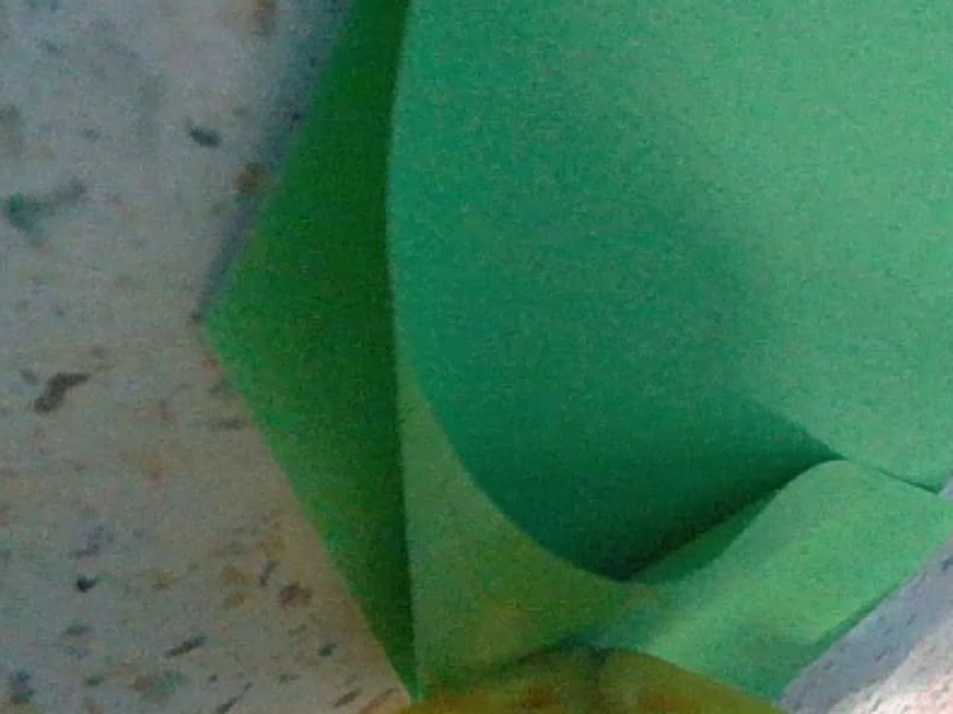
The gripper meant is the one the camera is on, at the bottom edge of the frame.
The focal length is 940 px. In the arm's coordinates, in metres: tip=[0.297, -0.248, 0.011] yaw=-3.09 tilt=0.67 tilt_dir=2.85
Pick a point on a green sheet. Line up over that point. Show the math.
Green sheet: at (785, 97)
Where the gripper would land: (577, 682)
Offset right in the image ≈ 0.019 m
Offset up in the image ≈ 0.057 m
Image right, in the arm's axes = (cos(yaw), sin(yaw)) = (cos(-3.09), sin(-3.09)) = (-0.999, -0.052)
Image up, in the arm's axes = (-sin(yaw), cos(yaw)) = (0.052, -0.999)
Move = offset right × image right + offset up × image up = 0.019 × (-0.999, -0.052) + 0.057 × (0.052, -0.999) = (-0.016, -0.058) m
New position = tip + move = (0.297, -0.248) + (-0.016, -0.058) = (0.281, -0.306) m
Distance to move = √((-0.016)² + (-0.058)²) = 0.060 m
Already lined up (within 0.02 m)? 0.060 ≥ 0.02, so no
